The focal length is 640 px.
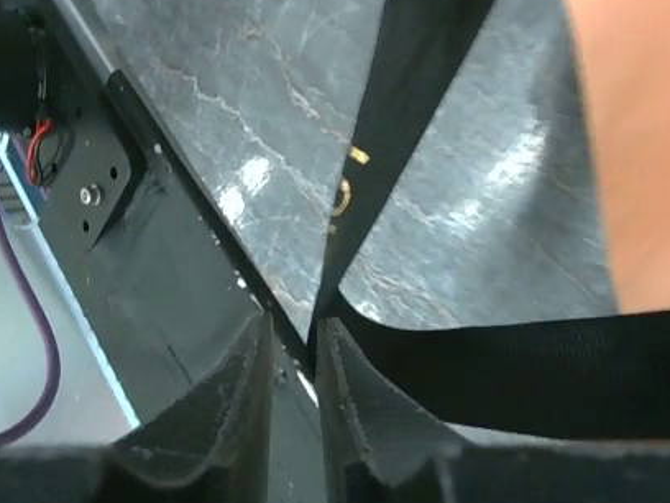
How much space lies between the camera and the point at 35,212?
14.67 inches

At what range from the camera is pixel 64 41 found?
30.8 centimetres

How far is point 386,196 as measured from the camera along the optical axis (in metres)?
0.214

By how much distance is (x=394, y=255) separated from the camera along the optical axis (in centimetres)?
21.7

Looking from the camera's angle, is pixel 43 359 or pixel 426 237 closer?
pixel 426 237

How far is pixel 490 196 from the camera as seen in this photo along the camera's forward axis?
0.629 feet

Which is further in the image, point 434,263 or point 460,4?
point 434,263

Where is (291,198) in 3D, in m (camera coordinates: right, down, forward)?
(-0.017, -0.020, 0.242)

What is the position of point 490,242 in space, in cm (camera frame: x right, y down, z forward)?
(4.6, -0.3, 19.4)

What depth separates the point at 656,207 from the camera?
0.163m

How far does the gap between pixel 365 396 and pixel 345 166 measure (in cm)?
13.5

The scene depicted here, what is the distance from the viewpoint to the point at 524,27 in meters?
0.177

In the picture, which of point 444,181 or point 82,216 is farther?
point 82,216

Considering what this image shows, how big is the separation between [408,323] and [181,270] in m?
0.118

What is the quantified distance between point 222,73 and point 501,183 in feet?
0.412

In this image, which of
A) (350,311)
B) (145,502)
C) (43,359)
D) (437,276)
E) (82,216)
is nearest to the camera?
(145,502)

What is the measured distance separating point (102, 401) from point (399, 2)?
26.8cm

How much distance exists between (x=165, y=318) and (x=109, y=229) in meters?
0.055

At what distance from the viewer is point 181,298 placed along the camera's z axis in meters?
0.290

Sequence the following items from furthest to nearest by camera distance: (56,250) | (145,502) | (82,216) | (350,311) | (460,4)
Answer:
(56,250) > (82,216) > (350,311) > (460,4) > (145,502)

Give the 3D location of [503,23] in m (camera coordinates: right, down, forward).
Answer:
(0.047, -0.064, 0.180)

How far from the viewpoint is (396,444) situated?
0.077 meters

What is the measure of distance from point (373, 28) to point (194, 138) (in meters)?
0.100
